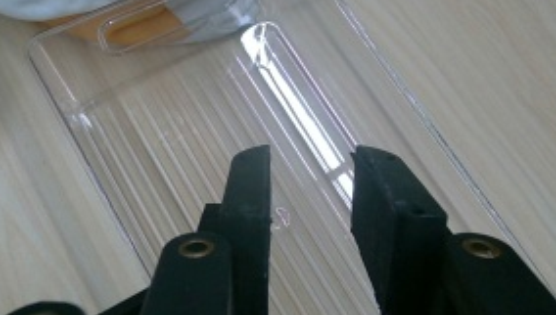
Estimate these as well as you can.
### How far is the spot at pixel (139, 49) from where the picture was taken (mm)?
286

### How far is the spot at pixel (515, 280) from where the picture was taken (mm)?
63

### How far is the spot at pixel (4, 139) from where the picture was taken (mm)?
256

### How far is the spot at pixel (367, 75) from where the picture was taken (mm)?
308

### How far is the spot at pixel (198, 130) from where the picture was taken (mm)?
277

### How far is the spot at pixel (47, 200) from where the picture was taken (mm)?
250

